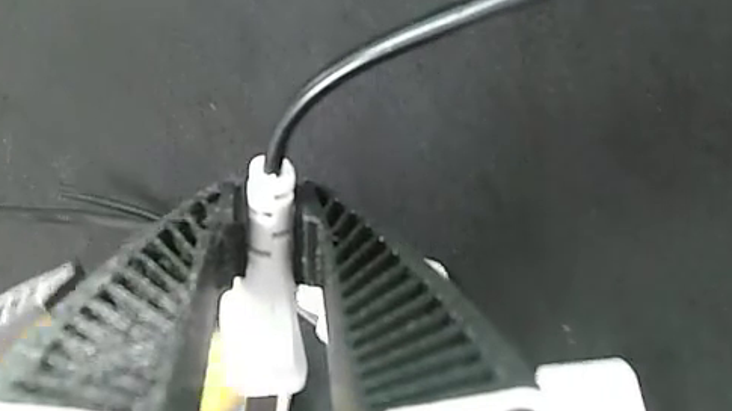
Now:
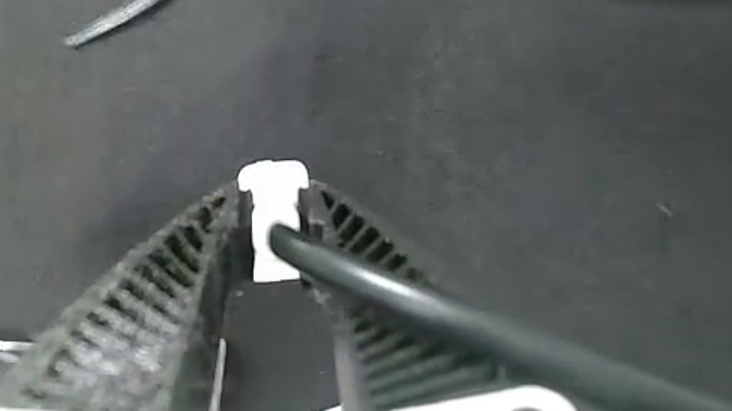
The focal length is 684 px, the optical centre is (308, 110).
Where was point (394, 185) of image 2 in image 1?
[660, 136]
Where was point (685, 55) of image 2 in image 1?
out of view
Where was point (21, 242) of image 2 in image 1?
[233, 138]
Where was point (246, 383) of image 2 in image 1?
hidden
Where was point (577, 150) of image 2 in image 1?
out of view
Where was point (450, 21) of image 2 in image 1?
out of view
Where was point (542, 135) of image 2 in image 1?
out of view
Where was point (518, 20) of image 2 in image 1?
out of view
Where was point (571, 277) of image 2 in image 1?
out of view
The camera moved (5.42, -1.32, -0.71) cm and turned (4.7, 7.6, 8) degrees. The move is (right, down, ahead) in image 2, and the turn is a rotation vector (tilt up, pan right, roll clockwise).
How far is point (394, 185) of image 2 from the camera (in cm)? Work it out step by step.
Match in image 1: (660, 136)
Lens distortion: small
Without the rotation = (660, 136) rotated by (-4.7, -7.6, -8) degrees = (557, 149)
Disparity in x = 557 - 394 = 163 px
Pixels from centre = 557 - 308 = 249 px
Depth = (focal length * move right - pixels from centre * move ahead) / disparity = (684 * 5.42 - 249 * (-0.71)) / 163 = (3707.28 - (-176.79)) / 163 = 3884.07 / 163 = 23.8 cm
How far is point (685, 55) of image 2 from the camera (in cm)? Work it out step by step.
Match in image 1: out of view, so can't triangulate
Estimated depth: about 21.7 cm
